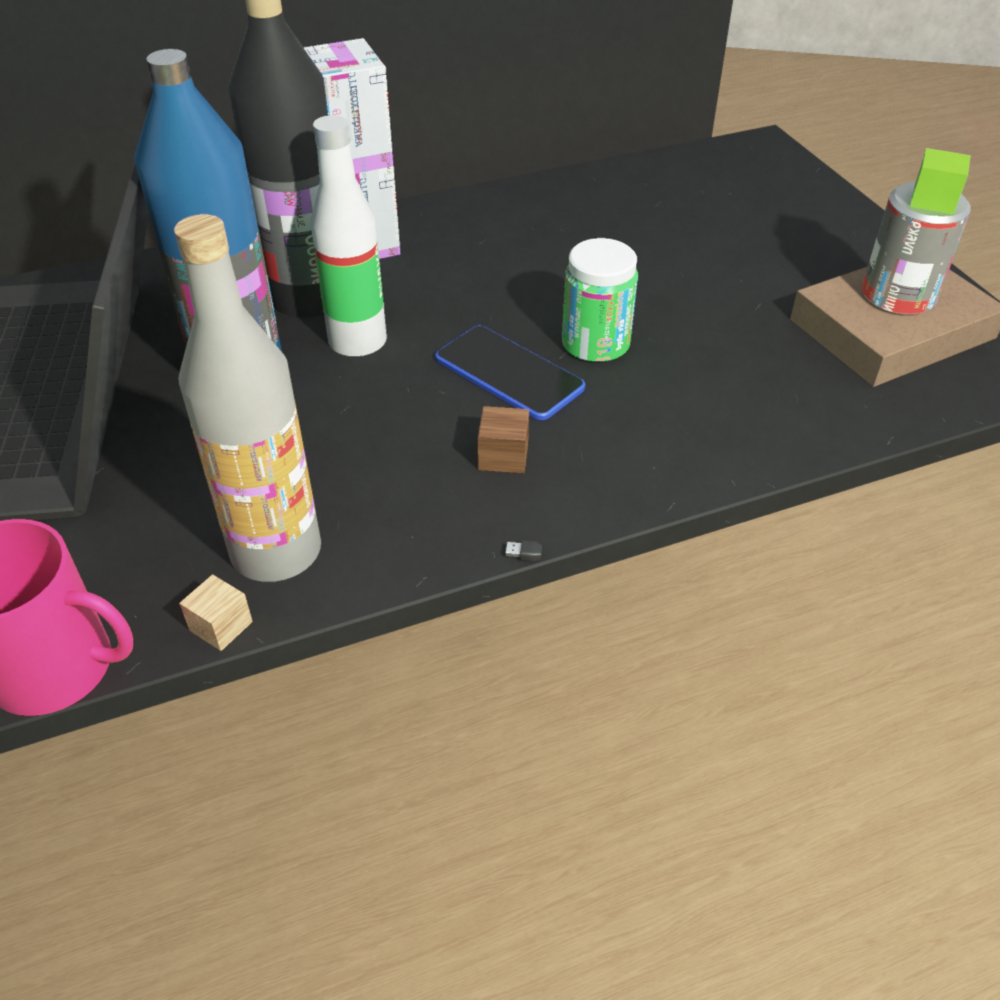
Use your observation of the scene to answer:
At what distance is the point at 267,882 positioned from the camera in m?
1.525

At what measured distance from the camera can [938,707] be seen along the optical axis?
173.8cm

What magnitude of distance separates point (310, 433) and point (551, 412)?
0.227 m

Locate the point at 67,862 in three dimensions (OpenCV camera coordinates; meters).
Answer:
(-0.657, 0.551, 1.547)

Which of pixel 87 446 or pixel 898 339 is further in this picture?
pixel 898 339

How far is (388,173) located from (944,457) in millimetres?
634

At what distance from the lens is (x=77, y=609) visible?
713 millimetres

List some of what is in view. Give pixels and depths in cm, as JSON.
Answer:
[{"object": "jar", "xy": [599, 300], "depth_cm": 96.4}, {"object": "box", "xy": [891, 335], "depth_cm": 99.4}]

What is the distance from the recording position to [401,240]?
1.183 m

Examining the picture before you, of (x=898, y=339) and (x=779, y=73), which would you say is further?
(x=779, y=73)

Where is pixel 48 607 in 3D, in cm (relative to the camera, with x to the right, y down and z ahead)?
(-30.3, 7.2, 68.2)

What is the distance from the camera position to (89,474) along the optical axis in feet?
2.828

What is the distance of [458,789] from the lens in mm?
1631

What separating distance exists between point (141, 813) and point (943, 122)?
10.135ft

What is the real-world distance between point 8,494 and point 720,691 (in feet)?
4.072

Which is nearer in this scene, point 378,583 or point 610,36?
point 378,583

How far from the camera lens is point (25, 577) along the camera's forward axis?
0.760 m

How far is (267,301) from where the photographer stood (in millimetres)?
944
